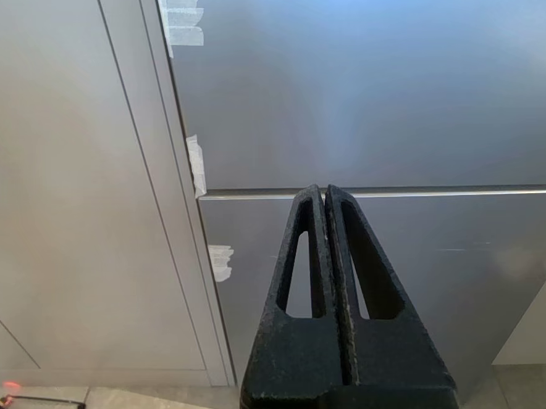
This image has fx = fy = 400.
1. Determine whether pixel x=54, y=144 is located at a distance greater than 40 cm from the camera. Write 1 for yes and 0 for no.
1
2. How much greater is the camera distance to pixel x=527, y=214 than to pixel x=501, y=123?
10.7 cm
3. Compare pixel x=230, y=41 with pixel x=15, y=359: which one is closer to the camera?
pixel x=230, y=41
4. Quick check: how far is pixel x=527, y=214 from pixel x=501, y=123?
19.4 cm
